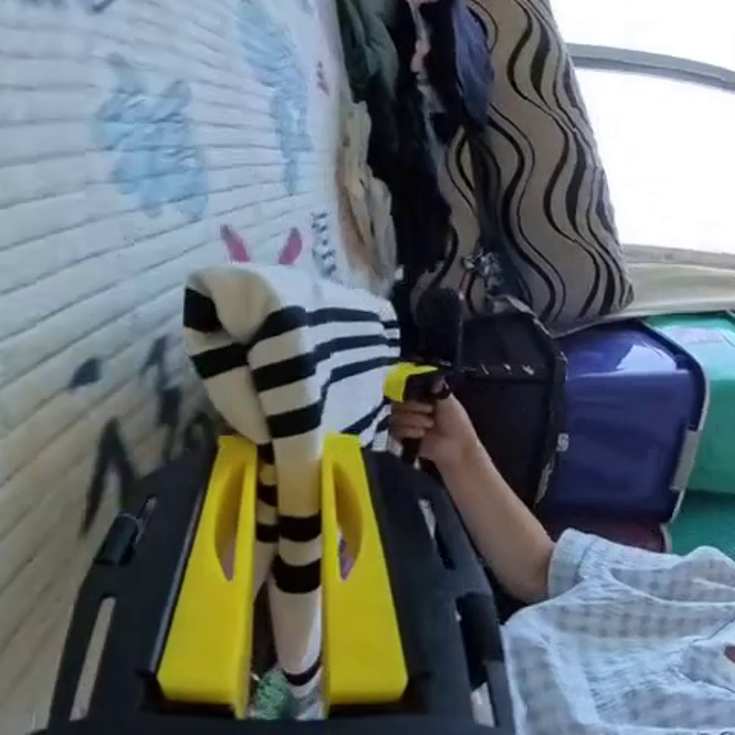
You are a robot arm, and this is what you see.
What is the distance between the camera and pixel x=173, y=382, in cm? Approximately 20 centimetres.
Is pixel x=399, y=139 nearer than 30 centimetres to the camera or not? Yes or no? No.
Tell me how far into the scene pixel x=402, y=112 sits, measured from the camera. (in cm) Approximately 61 centimetres.
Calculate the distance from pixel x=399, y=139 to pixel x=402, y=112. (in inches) Approximately 3 inches.
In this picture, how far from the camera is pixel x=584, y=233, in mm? Approximately 1135 millimetres.
